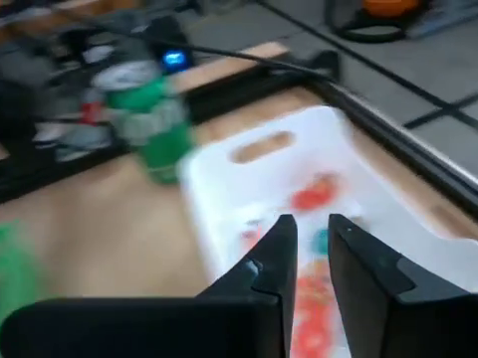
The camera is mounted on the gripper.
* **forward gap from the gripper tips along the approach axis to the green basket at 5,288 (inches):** 4
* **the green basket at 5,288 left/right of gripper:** left
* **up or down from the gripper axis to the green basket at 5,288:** down
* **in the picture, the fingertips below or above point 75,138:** below
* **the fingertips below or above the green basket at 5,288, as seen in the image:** above
